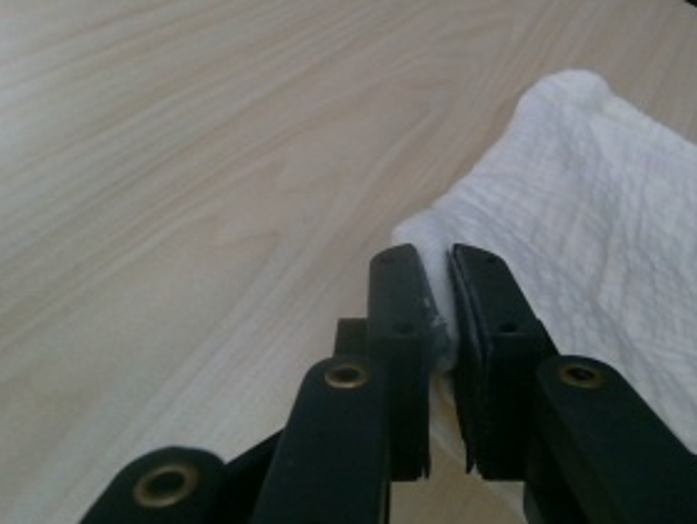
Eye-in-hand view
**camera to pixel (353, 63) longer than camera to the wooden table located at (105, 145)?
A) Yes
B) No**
A)

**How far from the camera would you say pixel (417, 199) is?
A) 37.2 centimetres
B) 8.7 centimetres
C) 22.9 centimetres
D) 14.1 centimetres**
C)

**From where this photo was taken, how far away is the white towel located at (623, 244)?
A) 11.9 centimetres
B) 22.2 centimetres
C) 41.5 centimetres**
B)

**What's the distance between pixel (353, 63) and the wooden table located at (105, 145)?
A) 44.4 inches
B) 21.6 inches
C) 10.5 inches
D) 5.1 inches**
D)

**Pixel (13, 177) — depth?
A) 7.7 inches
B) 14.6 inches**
A)

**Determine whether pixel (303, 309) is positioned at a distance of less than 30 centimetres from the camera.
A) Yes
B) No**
A)

